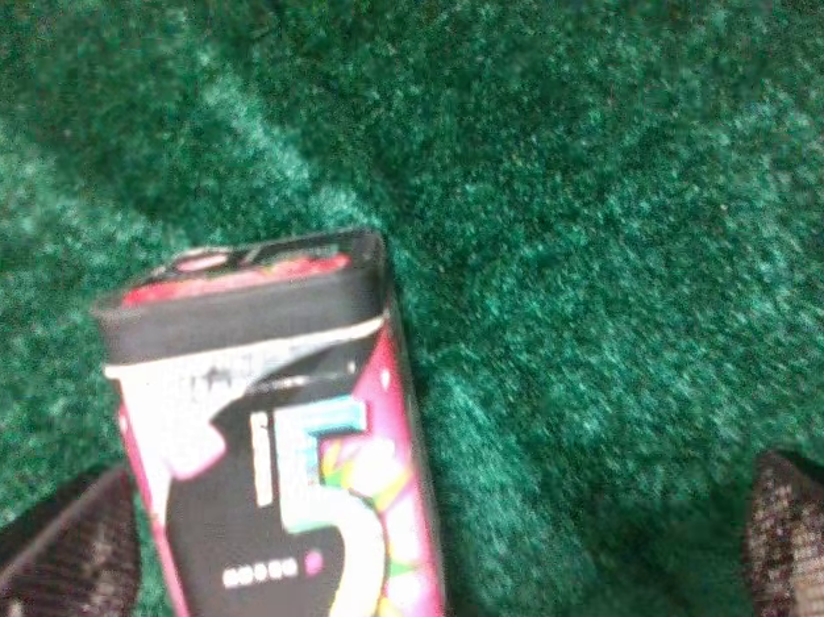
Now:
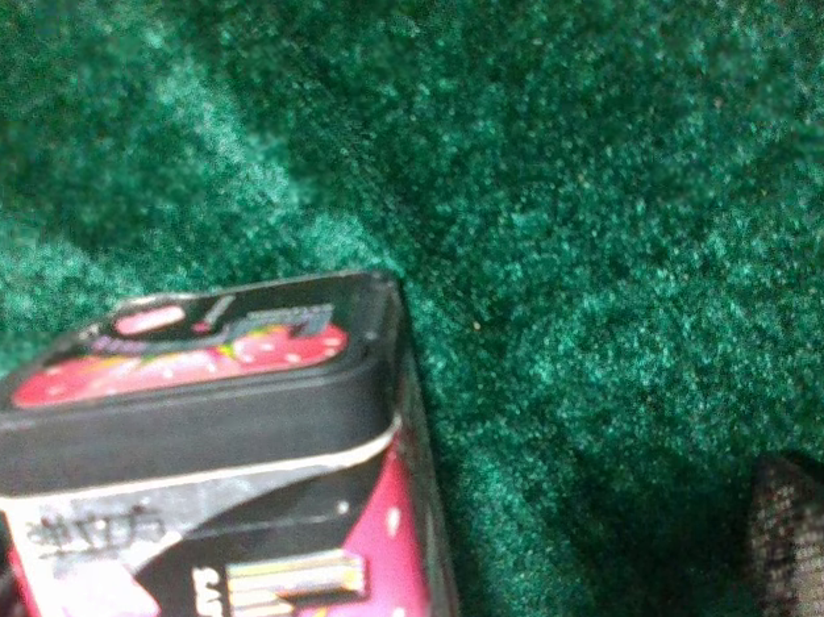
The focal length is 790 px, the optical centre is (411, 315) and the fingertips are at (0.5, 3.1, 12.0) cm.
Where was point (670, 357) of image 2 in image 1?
[585, 292]
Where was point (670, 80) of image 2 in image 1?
[575, 85]
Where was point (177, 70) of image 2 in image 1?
[220, 80]
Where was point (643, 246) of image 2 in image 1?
[561, 208]
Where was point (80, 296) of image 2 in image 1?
[142, 253]
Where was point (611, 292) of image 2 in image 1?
[540, 243]
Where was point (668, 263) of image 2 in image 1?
[580, 220]
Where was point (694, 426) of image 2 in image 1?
[605, 345]
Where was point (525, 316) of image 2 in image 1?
[477, 263]
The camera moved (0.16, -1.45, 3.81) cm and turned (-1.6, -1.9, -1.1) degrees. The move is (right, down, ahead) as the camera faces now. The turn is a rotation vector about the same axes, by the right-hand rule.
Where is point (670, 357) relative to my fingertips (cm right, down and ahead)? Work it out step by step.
Same point in image 1: (585, 292)
Lens distortion: small
Without the rotation = (585, 292) rotated by (1.6, 1.9, 1.1) degrees = (614, 273)
Shift in y = 273 - 357 = -84 px
Pixels from centre = 273 - 315 = -42 px
Depth = (focal length * move down - pixels from centre * move ahead) / shift = (790 * (-1.45) - (-42) * 3.81) / (-84) = (-1145.5 - (-160.02)) / (-84) = -985.48 / (-84) = 11.7 cm
Right of the camera = (x - centre x) * depth / focal length = (670 - 411) * 11.7 / 790 = 3.8 cm
Down from the camera = (y - centre y) * depth / focal length = (357 - 315) * 11.7 / 790 = 0.6 cm
Offset = (right, down, depth) - fingertips = (3.8, 0.6, 11.7) - (0.5, 3.1, 12.0) = (3.3, -2.5, -0.3) cm
Would closing now pinch that exact spot? no
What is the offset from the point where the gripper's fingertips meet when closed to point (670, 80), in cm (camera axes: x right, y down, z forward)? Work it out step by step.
Same point in image 1: (575, 85)
Lens distortion: small
Without the rotation = (575, 85) rotated by (1.6, 1.9, 1.1) degrees = (609, 63)
Shift in x = 609 - 670 = -61 px
Pixels from centre = 609 - 411 = 198 px
Depth = (focal length * move right - pixels from centre * move ahead) / shift = (790 * 0.16 - 198 * 3.81) / (-61) = (126.4 - 754.38) / (-61) = -627.98 / (-61) = 10.3 cm
Right of the camera = (x - centre x) * depth / focal length = (670 - 411) * 10.3 / 790 = 3.4 cm
Down from the camera = (y - centre y) * depth / focal length = (80 - 315) * 10.3 / 790 = -3.1 cm
Offset = (right, down, depth) - fingertips = (3.4, -3.1, 10.3) - (0.5, 3.1, 12.0) = (2.9, -6.2, -1.7) cm
Would closing now pinch that exact spot? no
